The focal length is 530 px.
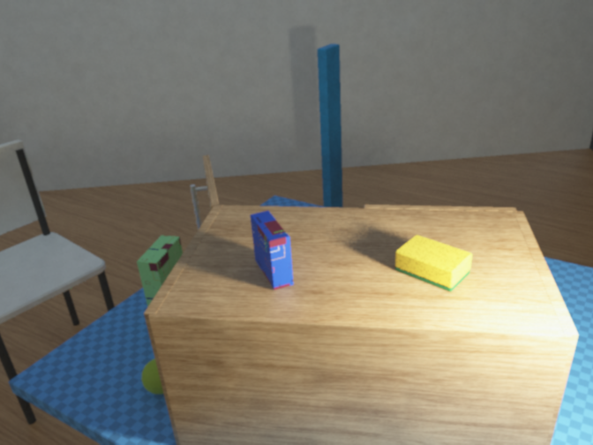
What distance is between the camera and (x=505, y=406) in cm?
65.6

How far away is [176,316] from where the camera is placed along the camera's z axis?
67.1 cm

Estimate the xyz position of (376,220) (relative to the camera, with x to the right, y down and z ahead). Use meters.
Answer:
(0.130, -0.003, 0.857)

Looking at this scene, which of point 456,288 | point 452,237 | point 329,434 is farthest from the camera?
point 452,237

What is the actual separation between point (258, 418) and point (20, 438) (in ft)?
4.964

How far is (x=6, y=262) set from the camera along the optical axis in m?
2.003

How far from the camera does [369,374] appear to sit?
66.6cm

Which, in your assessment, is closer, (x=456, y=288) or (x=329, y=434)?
(x=456, y=288)

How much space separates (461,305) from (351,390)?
0.178 metres

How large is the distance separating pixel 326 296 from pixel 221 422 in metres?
0.244

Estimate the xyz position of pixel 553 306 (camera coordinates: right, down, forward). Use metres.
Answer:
(0.315, 0.103, 0.637)

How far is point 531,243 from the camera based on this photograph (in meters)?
0.767

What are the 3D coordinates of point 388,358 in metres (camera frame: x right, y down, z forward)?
(0.113, 0.166, 0.647)

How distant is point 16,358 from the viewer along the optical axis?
7.301 feet

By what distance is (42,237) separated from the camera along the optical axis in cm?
215.9

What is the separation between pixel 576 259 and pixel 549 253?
128 millimetres

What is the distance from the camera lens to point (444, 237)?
79.6cm

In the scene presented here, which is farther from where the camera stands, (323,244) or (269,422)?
(323,244)

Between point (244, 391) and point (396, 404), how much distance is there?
201 millimetres

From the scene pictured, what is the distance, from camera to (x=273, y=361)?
0.680 meters

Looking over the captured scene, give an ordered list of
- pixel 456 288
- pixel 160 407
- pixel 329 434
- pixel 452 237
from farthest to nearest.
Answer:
pixel 160 407, pixel 452 237, pixel 329 434, pixel 456 288

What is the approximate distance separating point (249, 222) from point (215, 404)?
290mm
